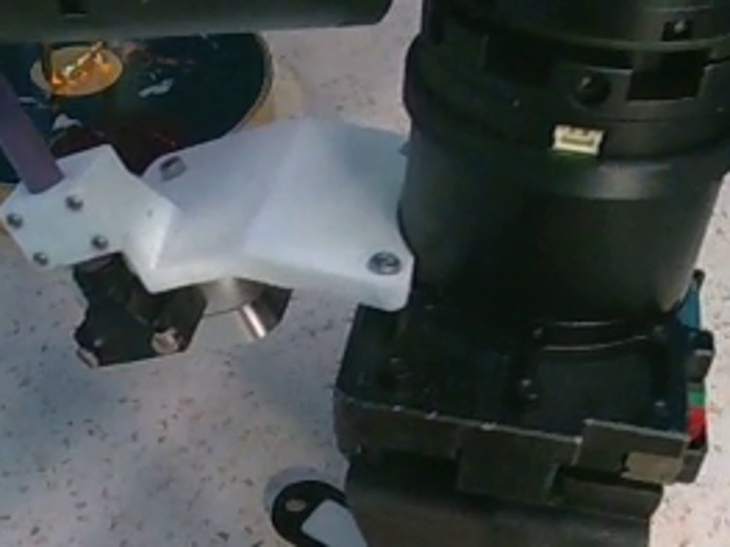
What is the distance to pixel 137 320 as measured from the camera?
0.216 m

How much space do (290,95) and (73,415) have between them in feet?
0.614

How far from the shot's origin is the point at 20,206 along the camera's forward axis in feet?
0.643

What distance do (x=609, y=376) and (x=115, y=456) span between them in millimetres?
179

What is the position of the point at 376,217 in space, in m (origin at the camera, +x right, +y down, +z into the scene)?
(0.002, -0.010, 0.202)

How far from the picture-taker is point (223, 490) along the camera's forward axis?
0.310 m

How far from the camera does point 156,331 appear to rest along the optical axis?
217 millimetres

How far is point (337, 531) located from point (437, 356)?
0.127 meters

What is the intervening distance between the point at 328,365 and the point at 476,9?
0.199 metres

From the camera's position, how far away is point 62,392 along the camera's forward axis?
1.099 ft

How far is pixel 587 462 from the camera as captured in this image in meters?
0.186

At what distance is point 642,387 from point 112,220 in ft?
0.322

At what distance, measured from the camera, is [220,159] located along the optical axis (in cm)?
21.7

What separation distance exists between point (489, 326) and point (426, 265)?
0.051 ft

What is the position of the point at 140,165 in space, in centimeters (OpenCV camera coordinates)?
(-8.1, -3.8, 39.2)

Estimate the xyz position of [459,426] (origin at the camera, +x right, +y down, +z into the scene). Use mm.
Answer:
(16, 26, 180)

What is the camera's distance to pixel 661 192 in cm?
17.0

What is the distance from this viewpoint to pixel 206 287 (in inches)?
8.35
